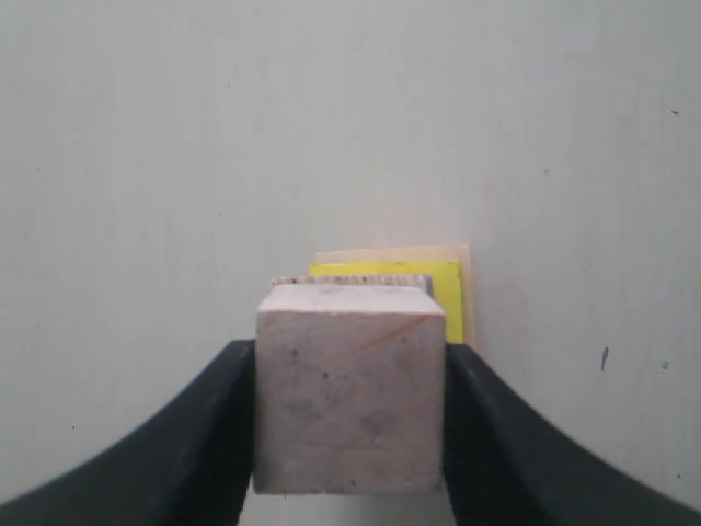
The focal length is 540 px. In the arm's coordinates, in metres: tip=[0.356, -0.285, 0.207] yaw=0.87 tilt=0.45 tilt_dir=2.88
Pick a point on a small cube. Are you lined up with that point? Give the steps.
Small cube: at (352, 355)
Where the gripper would land: (356, 382)
Gap right in the image ~ 0.001 m
Gap up in the image ~ 0.008 m
Image right, in the arm's axes = (cos(yaw), sin(yaw)) = (cos(0.87), sin(0.87)) = (0.645, 0.764)
Image up, in the arm's axes = (-sin(yaw), cos(yaw)) = (-0.764, 0.645)
Move = gap right * image right + gap up * image up = 0.001 * (0.645, 0.764) + 0.008 * (-0.764, 0.645) = (-0.005, 0.006) m
Target = tip + move = (0.356, -0.285) + (-0.005, 0.006) = (0.351, -0.279) m
Length of the move = sqrt((-0.005)**2 + 0.006**2) = 0.008 m
Lined up (within 0.02 m)? 0.008 < 0.02, so yes
